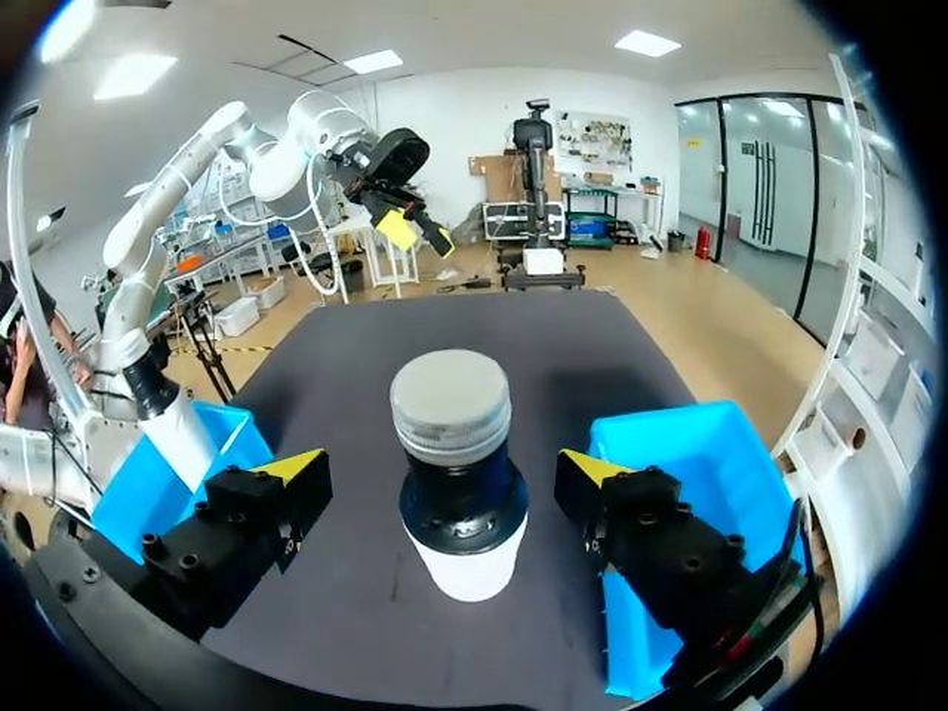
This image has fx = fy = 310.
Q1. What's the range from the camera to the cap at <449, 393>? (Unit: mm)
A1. approximately 99 mm

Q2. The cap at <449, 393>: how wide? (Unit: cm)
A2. approximately 3.8 cm

